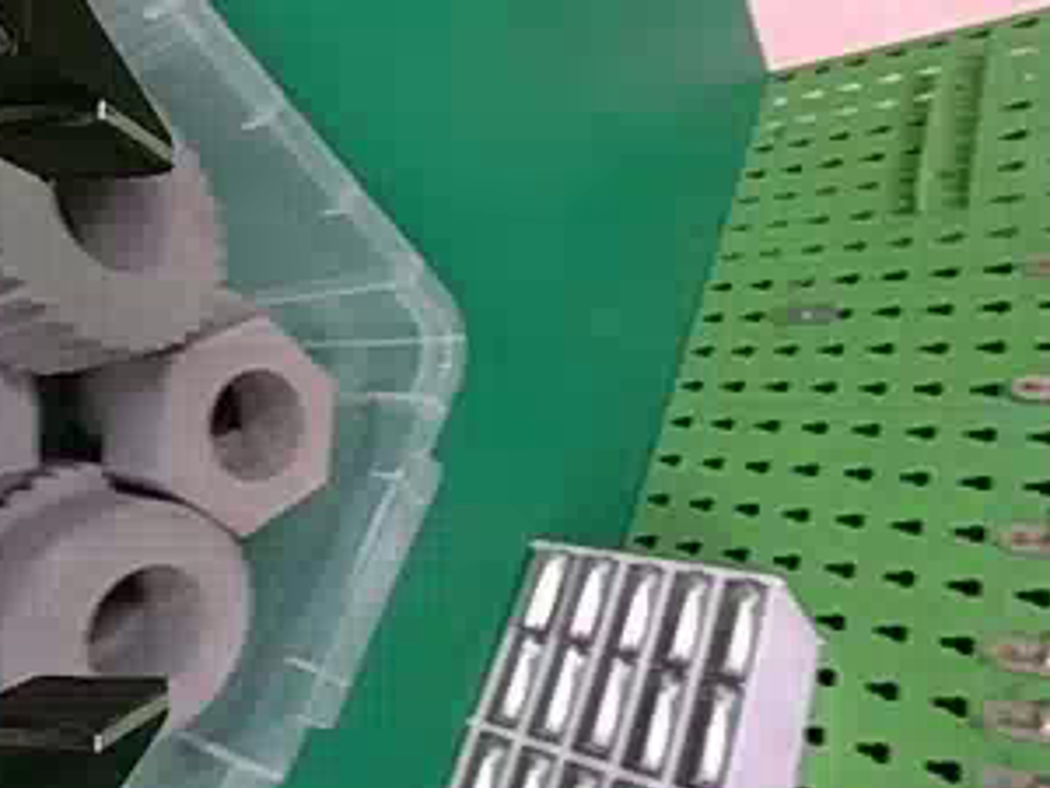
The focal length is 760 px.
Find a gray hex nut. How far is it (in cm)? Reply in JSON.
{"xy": [183, 443], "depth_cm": 30.8}
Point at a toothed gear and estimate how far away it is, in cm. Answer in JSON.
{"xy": [61, 274], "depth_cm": 24.4}
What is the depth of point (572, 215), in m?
0.719
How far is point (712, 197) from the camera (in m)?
0.974
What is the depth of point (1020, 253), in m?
0.771
